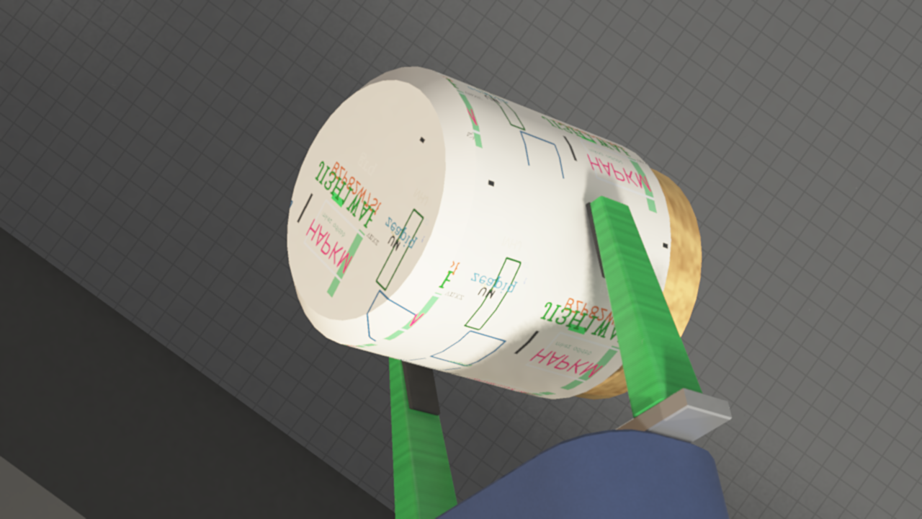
Comparing the jar at column 476, row 236 and pixel column 446, row 376, the smaller distance from the camera belongs to the jar at column 476, row 236.
The distance of the jar at column 476, row 236 from pixel column 531, row 450 is about 977 mm.
From the lens, pixel column 271, row 7 is about 1535 mm away.
